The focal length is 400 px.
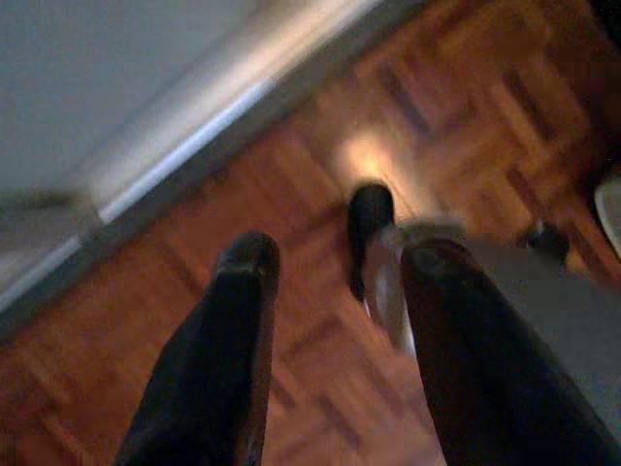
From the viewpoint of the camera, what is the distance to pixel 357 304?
0.648 meters

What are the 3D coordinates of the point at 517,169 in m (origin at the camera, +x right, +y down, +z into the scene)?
(0.311, -0.095, 0.624)

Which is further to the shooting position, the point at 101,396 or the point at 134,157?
the point at 101,396

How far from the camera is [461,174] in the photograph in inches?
24.57

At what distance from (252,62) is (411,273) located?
479 mm

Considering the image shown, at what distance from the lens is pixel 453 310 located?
7.2 cm

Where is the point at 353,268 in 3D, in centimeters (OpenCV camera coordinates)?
(6.2, 5.7, 63.6)

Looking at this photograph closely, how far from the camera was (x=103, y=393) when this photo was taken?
0.672m

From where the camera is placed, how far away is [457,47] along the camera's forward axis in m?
0.599

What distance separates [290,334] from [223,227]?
20.2cm

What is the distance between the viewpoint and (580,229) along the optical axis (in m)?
0.637

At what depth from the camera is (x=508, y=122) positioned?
2.015ft

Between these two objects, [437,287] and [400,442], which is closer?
[437,287]

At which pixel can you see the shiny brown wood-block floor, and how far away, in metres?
[290,195], 0.627 metres

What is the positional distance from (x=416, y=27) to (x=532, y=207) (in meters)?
0.322

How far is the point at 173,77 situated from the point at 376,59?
305mm

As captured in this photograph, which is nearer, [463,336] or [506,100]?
[463,336]

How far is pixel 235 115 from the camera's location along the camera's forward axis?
525mm
